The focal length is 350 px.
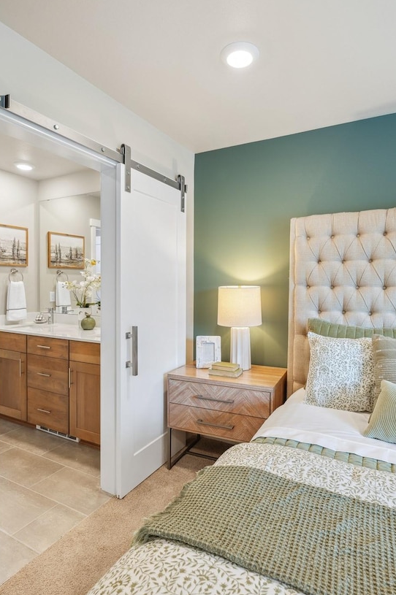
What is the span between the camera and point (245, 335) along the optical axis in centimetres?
267

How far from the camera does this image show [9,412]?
3.41 m

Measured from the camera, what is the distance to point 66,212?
149 inches

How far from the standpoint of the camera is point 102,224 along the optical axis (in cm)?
228

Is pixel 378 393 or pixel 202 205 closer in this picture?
pixel 378 393

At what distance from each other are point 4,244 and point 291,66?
3197 millimetres

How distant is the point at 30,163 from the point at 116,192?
1772mm

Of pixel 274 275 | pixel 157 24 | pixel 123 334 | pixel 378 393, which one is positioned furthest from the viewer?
pixel 274 275

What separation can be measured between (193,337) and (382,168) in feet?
6.51

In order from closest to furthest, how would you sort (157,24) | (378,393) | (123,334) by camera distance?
1. (157,24)
2. (378,393)
3. (123,334)

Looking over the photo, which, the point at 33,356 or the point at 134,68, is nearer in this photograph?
the point at 134,68

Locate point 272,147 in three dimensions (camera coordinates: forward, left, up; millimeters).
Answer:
(2741, -590, 1198)

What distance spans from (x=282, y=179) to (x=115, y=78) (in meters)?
1.40

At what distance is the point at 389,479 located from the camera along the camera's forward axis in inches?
47.1

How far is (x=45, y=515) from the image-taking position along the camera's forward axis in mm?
2159

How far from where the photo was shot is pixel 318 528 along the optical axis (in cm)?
97

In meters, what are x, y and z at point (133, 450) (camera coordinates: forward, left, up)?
(2.39, 0.43, -1.02)

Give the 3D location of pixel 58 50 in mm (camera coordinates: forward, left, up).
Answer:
(1733, 697, 1243)

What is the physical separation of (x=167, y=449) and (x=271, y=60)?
2.64 meters

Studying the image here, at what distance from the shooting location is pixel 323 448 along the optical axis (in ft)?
4.76

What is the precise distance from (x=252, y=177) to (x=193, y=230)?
683 mm

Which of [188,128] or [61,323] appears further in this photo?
[61,323]

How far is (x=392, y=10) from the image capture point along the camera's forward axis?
1.45 meters
